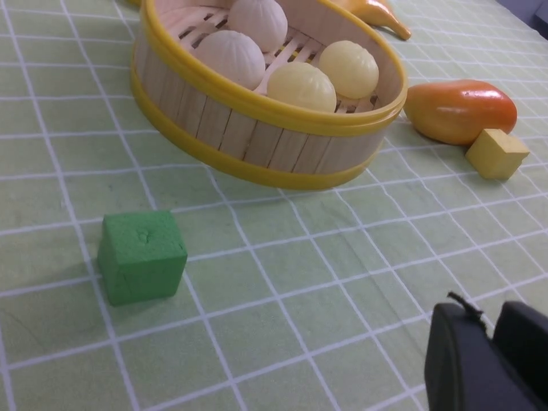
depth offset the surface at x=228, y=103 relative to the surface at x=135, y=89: -2.1 inches
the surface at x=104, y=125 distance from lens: 14.2 inches
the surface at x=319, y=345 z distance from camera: 11.6 inches
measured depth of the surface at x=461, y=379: 3.5 inches
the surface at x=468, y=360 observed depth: 3.6 inches
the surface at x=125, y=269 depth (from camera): 9.8 inches
